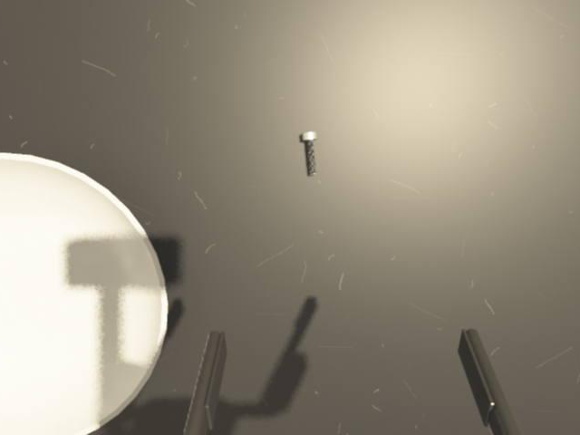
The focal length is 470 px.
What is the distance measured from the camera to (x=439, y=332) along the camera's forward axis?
0.317 m

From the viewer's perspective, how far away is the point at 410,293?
314 millimetres

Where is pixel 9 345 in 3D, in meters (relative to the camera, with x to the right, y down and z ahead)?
(-0.180, 0.082, 0.314)

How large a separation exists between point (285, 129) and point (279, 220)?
5.9cm

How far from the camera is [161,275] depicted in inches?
10.74

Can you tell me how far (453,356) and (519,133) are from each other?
0.509ft

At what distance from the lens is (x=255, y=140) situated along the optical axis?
0.303 meters

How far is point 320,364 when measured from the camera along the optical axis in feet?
1.049

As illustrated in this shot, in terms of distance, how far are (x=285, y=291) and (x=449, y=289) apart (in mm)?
110

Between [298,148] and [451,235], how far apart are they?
4.57 inches

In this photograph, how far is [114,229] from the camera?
0.295 metres

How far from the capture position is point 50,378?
311 mm

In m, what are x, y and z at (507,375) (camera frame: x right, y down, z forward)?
(0.150, 0.109, 0.320)

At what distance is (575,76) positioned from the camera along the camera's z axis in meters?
0.297

